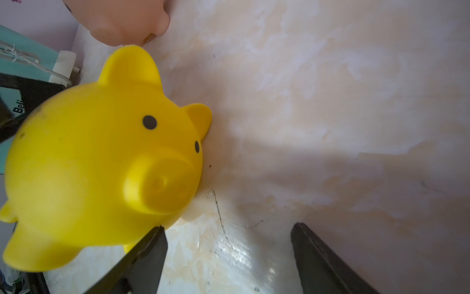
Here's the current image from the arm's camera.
Compared with the fingertips, the peach piggy bank @ (x=119, y=21) sits off to the side by 4.7 inches left.
In the gripper frame, the peach piggy bank @ (x=119, y=21)'s up/down displacement from the approach line is 4.6 inches up.
To be level with the peach piggy bank @ (x=119, y=21), the gripper must still advance 5.9 inches.
